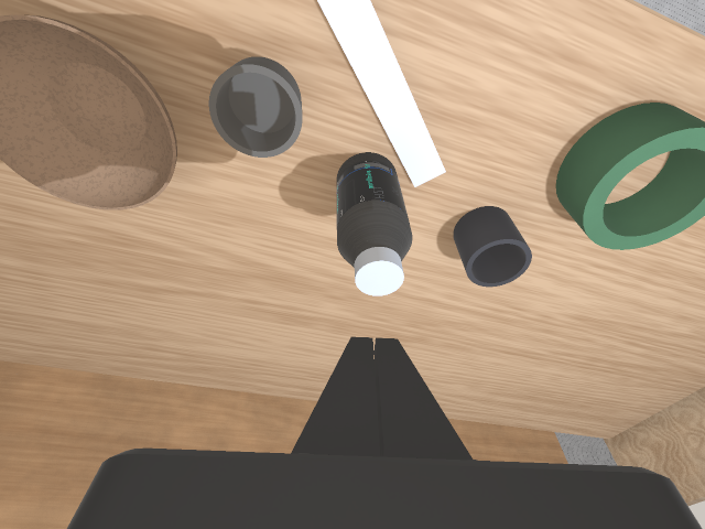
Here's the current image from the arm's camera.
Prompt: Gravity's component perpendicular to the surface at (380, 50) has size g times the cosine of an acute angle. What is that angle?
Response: 0°

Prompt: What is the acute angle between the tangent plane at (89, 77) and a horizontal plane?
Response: 0°

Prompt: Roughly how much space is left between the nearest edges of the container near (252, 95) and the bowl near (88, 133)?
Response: 1 inch

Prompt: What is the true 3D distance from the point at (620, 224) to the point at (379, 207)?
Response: 9 inches

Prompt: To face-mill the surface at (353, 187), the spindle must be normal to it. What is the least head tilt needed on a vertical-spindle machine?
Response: 90°

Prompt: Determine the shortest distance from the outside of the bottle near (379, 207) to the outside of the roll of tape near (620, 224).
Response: 5 inches

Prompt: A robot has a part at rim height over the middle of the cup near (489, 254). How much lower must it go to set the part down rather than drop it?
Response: 2 inches

